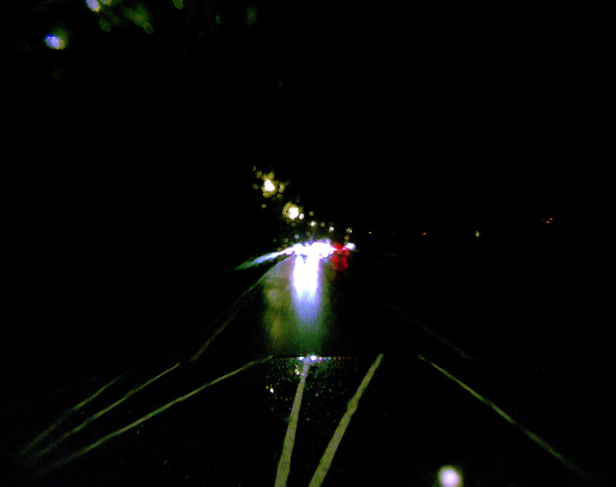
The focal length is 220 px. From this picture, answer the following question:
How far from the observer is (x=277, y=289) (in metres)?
8.01

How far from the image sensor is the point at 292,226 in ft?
143

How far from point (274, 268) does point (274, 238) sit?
61864mm

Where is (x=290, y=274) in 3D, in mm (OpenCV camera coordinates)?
(-1025, 1534, 11516)

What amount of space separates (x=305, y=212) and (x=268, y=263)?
26877 mm

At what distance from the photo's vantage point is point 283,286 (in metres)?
8.45

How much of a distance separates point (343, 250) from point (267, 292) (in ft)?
62.9

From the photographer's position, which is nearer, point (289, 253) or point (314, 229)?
point (289, 253)

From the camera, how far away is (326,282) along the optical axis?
361 inches

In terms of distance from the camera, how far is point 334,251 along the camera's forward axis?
26.0 meters

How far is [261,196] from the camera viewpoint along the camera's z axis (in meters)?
18.7

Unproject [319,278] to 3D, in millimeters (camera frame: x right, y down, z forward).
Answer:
(488, 1506, 10065)

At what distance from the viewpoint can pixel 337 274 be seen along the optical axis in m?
11.4

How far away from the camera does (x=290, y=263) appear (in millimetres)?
17943

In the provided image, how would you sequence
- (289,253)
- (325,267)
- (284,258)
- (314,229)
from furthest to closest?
(314,229) > (289,253) > (284,258) > (325,267)

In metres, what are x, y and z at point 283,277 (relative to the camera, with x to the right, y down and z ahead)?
(-1.28, 1.57, 10.86)

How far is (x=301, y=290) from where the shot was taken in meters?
7.62

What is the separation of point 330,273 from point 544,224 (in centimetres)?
1541

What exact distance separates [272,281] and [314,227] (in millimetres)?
59620

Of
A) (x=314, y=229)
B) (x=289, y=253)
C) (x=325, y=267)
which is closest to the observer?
(x=325, y=267)

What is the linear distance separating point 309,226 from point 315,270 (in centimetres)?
5587
